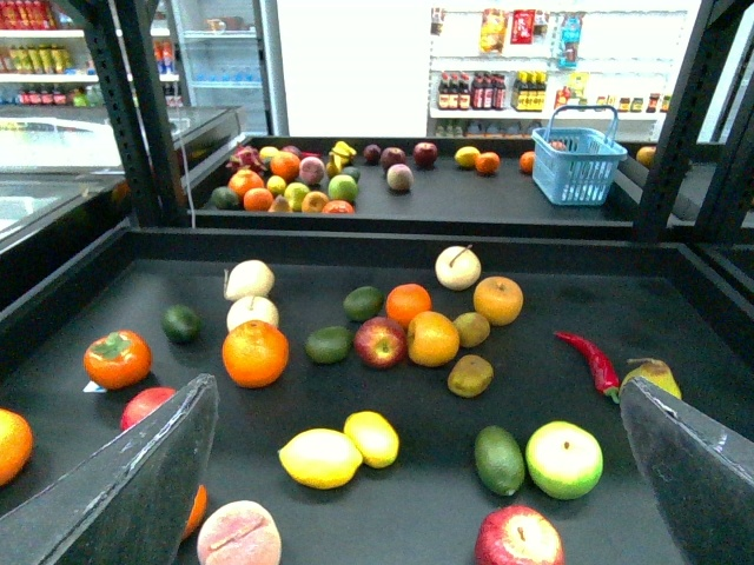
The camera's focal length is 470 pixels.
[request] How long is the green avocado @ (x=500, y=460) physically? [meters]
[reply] 0.083 meters
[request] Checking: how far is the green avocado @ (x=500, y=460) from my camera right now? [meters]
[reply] 0.544 meters
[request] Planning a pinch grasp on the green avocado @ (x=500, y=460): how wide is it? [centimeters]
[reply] 5.5 centimeters
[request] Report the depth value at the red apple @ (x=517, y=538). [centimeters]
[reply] 43.8 centimeters
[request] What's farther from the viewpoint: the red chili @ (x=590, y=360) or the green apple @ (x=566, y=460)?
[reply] the red chili
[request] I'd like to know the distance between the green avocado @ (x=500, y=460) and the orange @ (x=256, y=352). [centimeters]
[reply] 35.8 centimeters
